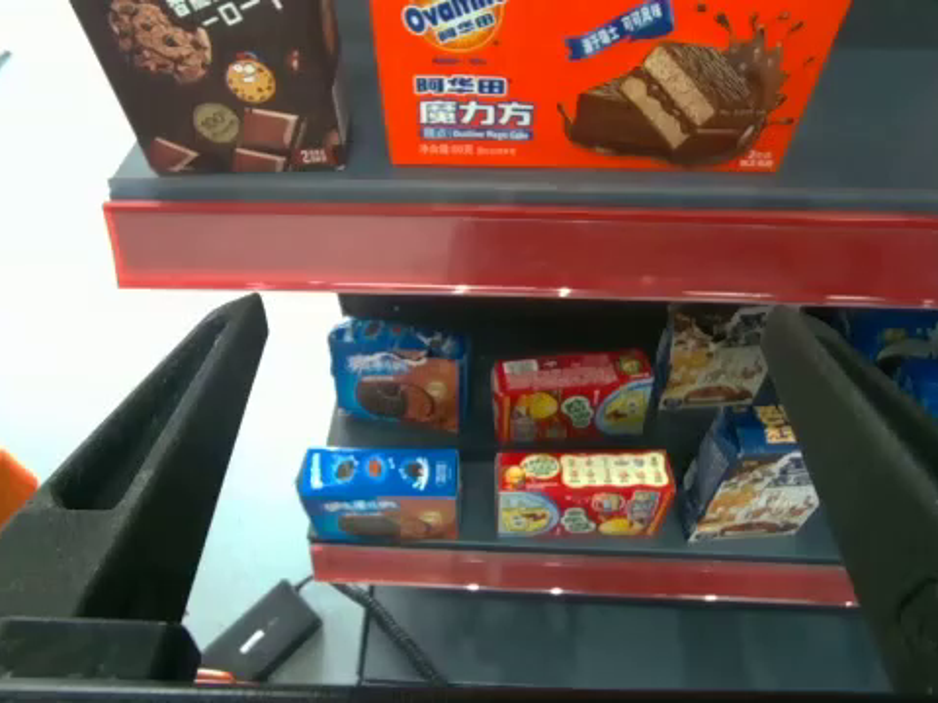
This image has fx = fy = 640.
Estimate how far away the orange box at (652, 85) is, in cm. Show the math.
Physical span ≈ 16.9 cm
Edge pixels: (382, 85), (811, 85)
Span in pixels = 811 - 382 = 429 px
Distance from the camera = focal length · physical span / span in pixels = 640 · 16.9 / 429 = 25.2 cm
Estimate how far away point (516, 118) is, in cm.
26.7
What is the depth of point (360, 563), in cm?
59.9
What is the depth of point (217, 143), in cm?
27.5
